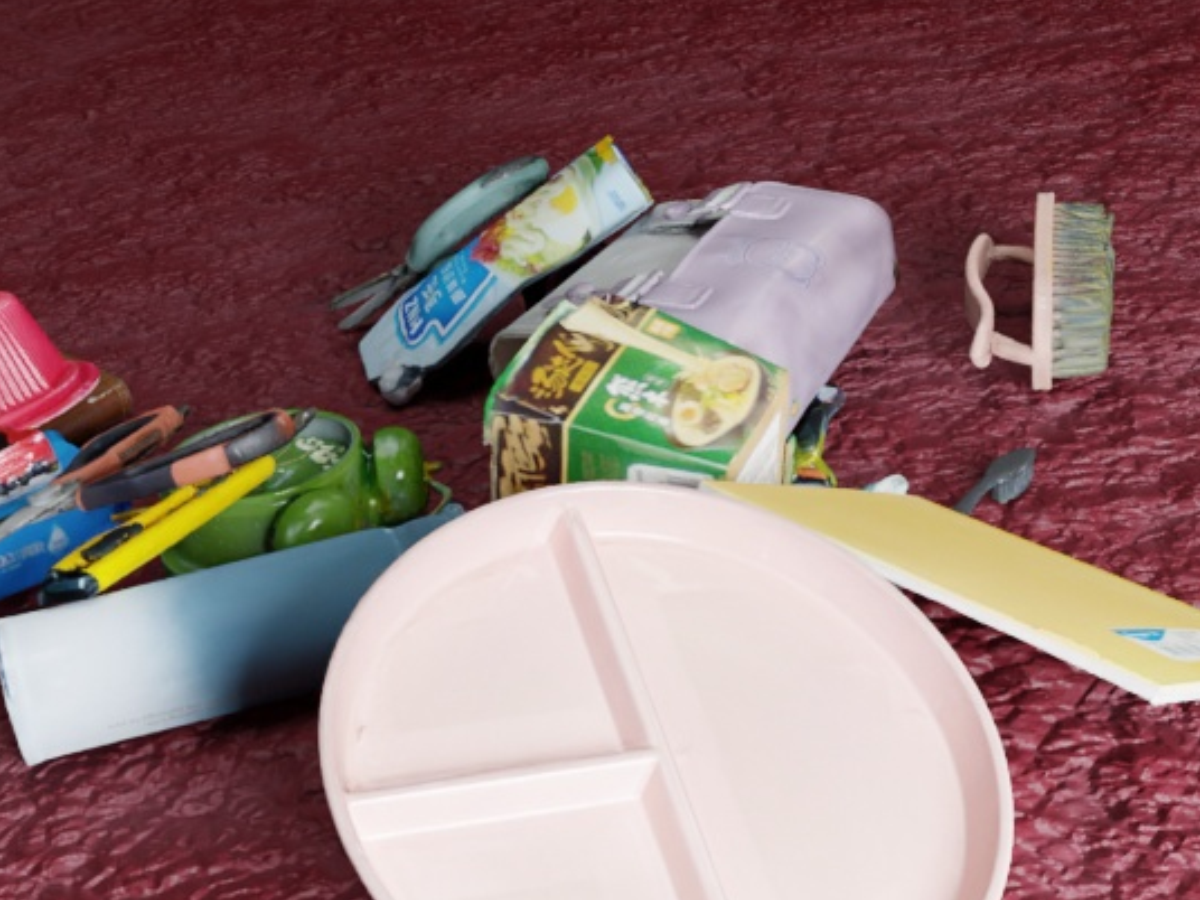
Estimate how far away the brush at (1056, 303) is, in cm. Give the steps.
Edge pixels: (1042, 192), (1042, 390)
Physical size across the line of sight ~ 10.0 cm
Apparent size = 390 - 192 = 198 px
Focal length ~ 2050 px
Depth = focal length * physical size / apparent size = 2050 * 10.0 / 198 = 103.5 cm
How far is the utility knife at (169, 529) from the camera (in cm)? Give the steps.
Edge pixels: (39, 600), (274, 460)
Physical size across the line of sight ~ 12.2 cm
Apparent size = sqrt((274 - 39)**2 + (600 - 460)**2) = 274 px
Depth = focal length * physical size / apparent size = 2050 * 12.2 / 274 = 91.3 cm
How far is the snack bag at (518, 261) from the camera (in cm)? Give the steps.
Edge pixels: (367, 377), (630, 167)
Physical size across the line of sight ~ 19.1 cm
Apparent size = sqrt((630 - 367)**2 + (377 - 167)**2) = 337 px
Depth = focal length * physical size / apparent size = 2050 * 19.1 / 337 = 116.2 cm
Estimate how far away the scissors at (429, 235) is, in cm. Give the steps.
Edge pixels: (337, 325), (545, 158)
Physical size across the line of sight ~ 16.1 cm
Apparent size = sqrt((545 - 337)**2 + (325 - 158)**2) = 267 px
Depth = focal length * physical size / apparent size = 2050 * 16.1 / 267 = 123.6 cm
